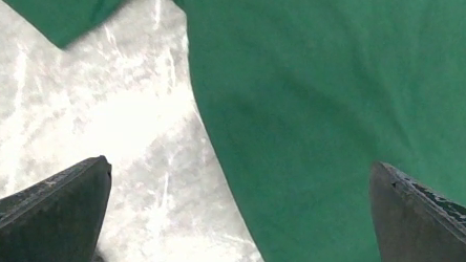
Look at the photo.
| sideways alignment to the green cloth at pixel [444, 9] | 14.9 centimeters right |
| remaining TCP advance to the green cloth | 20.4 centimeters |
